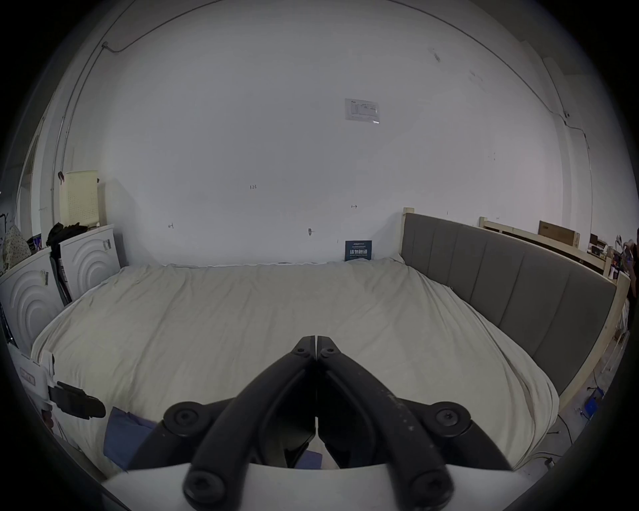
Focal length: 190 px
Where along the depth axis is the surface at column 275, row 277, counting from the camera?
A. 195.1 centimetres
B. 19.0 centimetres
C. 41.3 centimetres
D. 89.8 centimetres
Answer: D.
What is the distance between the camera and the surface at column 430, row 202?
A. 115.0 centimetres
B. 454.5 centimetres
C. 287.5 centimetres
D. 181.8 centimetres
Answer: A.
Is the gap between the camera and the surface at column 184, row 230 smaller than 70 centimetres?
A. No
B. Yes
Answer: A.
